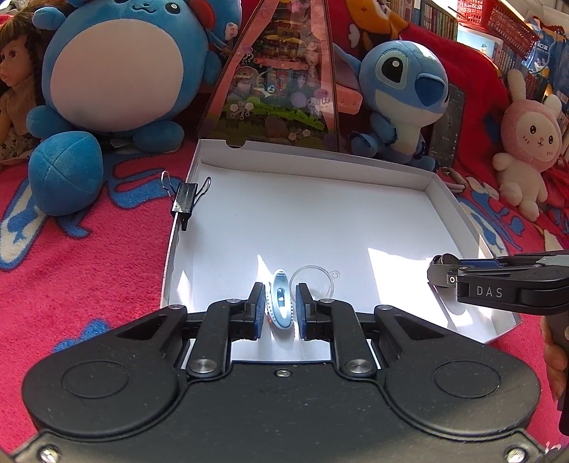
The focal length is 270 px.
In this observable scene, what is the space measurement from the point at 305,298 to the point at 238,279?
0.261ft

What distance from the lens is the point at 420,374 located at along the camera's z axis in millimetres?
52

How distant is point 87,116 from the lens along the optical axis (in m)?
0.20

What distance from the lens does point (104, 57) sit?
0.17 m

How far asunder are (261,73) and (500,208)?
1.498ft

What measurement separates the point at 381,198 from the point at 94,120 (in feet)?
1.09

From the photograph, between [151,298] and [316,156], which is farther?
[316,156]

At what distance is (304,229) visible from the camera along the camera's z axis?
23.3cm

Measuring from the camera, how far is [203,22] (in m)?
0.23

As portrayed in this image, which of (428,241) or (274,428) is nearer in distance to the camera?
(274,428)

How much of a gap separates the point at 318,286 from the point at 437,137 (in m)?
0.38

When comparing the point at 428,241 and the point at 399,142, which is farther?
the point at 399,142

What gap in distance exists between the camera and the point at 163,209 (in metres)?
0.21

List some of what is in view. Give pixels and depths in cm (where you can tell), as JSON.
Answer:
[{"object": "black binder clip", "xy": [184, 201], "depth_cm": 17.9}, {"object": "clear suction cup", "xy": [312, 284]}, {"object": "pink triangular display house", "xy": [280, 82], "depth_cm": 28.1}, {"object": "doll", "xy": [14, 92]}, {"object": "shallow white box", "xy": [320, 213], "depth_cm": 25.2}]

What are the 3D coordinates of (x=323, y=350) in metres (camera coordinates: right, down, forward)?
(0.027, 0.083, 0.160)

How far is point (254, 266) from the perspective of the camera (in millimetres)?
195

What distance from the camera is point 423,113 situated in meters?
0.29

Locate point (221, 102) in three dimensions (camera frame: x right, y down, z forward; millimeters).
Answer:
(-71, -142, 281)
